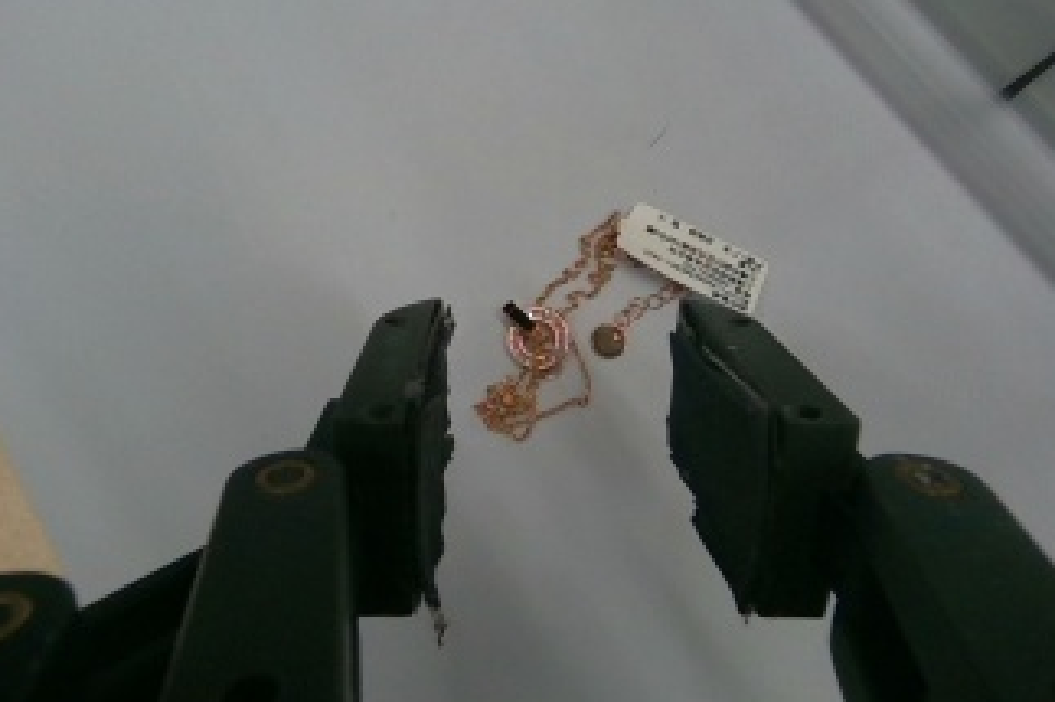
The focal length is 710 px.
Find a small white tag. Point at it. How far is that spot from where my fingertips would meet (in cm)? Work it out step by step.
Where the fingertips would meet: at (557, 360), depth: about 11.2 cm
Small white tag: at (667, 246), depth: about 14.7 cm
Forward = object depth - fingertip depth = 14.7 - 11.2 = 3.5 cm
Right of the fingertips: about 2.6 cm
Down from the fingertips: about -2.2 cm
Straight-line distance = sqrt(forward^2 + right^2 + down^2) = sqrt(3.5^2 + 2.6^2 + (-2.2)^2) = 4.9 cm
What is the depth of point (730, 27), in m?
0.16
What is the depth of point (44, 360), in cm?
15.3
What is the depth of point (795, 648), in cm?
13.6
